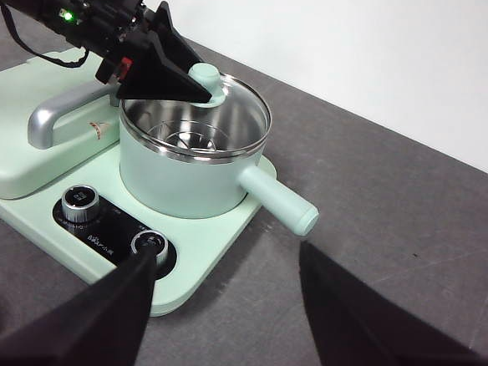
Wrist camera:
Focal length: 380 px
In the approach direction, what's the distance between the fingertips and the lid at x=223, y=129?
A: 31.8 centimetres
B: 45.6 centimetres
C: 65.5 centimetres
D: 22.1 centimetres
A
What left-right shift would put the TCP in line with the lid at x=223, y=129?
0.4 centimetres to the left.
